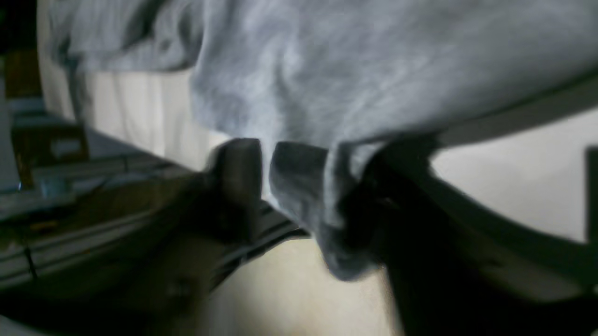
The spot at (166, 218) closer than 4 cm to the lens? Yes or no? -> No
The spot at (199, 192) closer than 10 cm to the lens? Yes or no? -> Yes
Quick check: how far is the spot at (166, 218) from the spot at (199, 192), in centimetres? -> About 1.4 cm, straight-line.
